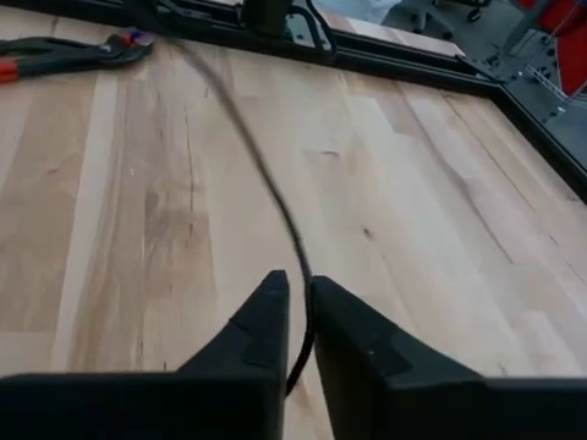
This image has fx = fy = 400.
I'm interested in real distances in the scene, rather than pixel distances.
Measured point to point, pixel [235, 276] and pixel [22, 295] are 120 mm apart.
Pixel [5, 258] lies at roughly 209 mm from the camera.
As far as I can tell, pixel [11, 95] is 290 mm from the camera.
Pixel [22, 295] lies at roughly 200 mm from the camera.
